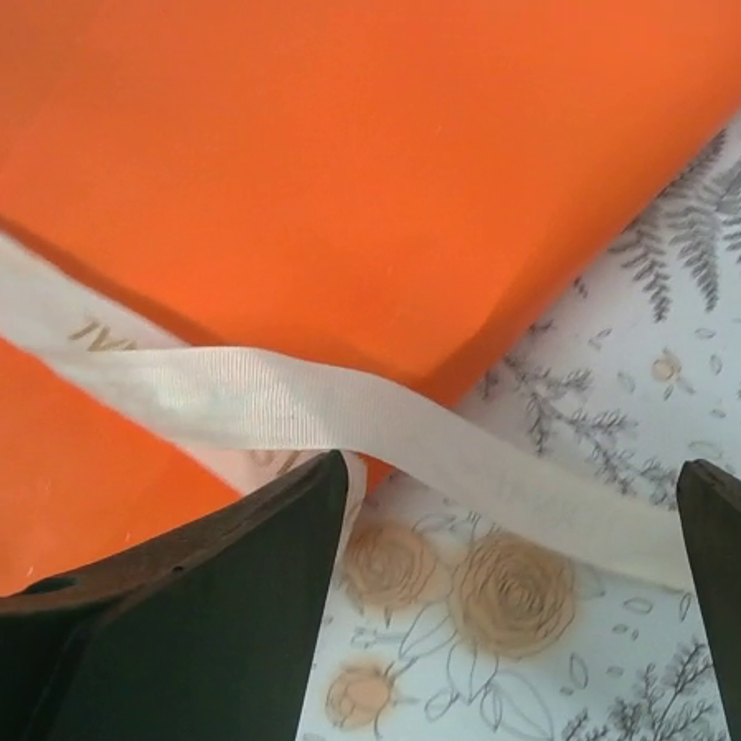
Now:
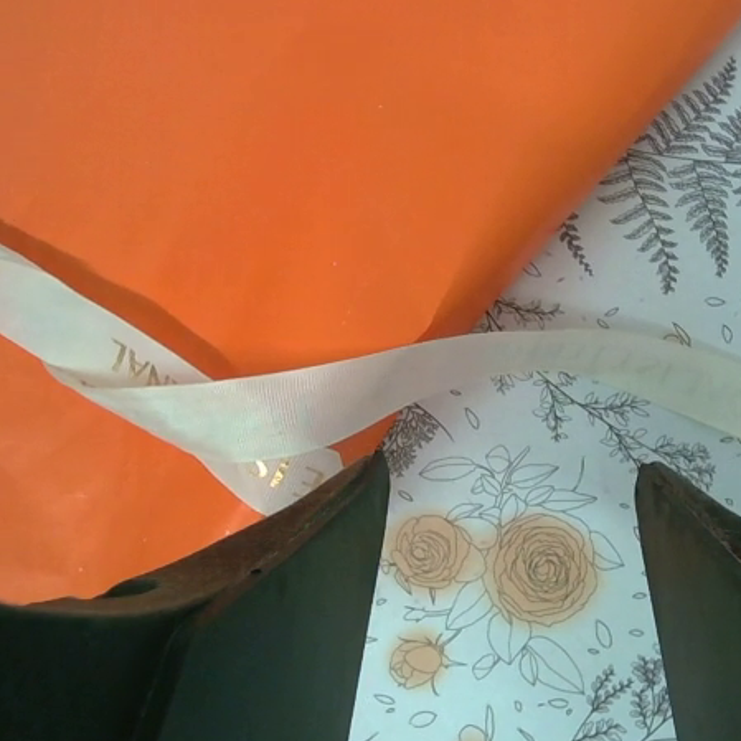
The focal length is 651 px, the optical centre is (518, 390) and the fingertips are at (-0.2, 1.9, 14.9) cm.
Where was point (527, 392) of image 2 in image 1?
[513, 403]
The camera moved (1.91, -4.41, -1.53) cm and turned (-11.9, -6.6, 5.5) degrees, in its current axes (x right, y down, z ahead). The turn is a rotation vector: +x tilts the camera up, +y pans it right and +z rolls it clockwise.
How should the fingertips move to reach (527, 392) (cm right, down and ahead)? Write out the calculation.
Same point in image 1: (513, 403)
Lens distortion: small
Corrected for the turn = (513, 403) rotated by (11.9, 6.6, -5.5) degrees = (584, 263)
Shift in y = 263 − 392 = -129 px
Pixels from centre = 263 − 390 = -127 px
Depth = (focal length × move down − pixels from centre × move ahead) ÷ shift = (651 × (-4.41) − (-127) × (-1.53)) ÷ (-129) = (-2870.91 − 194.31) ÷ (-129) = -3065.22 ÷ (-129) = 23.8 cm
Right of the camera = (x − centre x) × depth ÷ focal length = (527 − 518) × 23.8 ÷ 651 = 0.3 cm
Down from the camera = (y − centre y) × depth ÷ focal length = (392 − 390) × 23.8 ÷ 651 = 0.1 cm
From the fingertips = (right, down, depth) − fingertips = (0.3, 0.1, 23.8) − (-0.2, 1.9, 14.9) = (0.5, -1.8, 8.9) cm
Between the fingers? no
